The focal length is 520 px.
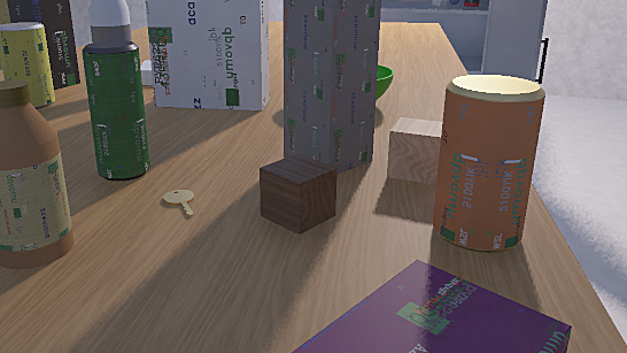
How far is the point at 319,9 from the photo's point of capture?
18.77 inches

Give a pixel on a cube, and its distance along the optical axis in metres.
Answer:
(297,192), 0.411 metres

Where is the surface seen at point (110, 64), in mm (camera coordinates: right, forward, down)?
(-187, 461, -103)

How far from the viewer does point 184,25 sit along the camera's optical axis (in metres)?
0.70

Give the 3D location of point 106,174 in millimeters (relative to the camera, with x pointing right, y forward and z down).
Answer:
(-207, 506, -2)

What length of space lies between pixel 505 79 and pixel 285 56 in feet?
0.72

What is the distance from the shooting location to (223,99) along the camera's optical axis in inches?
29.25

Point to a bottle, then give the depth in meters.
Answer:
(21, 179), 0.343 meters

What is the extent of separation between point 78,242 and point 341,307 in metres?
0.21

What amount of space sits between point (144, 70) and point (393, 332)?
72.5 centimetres

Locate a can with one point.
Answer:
[26,59]

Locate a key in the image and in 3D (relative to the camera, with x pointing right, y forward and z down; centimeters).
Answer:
(180, 199), at (-12.2, 47.1, 2.1)

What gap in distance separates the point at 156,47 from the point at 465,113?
1.636ft

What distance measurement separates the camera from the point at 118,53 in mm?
461

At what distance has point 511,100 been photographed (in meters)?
0.36

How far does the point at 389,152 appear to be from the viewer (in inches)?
20.67

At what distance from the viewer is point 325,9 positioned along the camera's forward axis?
0.47m

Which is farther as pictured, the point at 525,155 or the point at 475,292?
the point at 525,155

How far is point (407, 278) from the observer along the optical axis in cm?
32.7
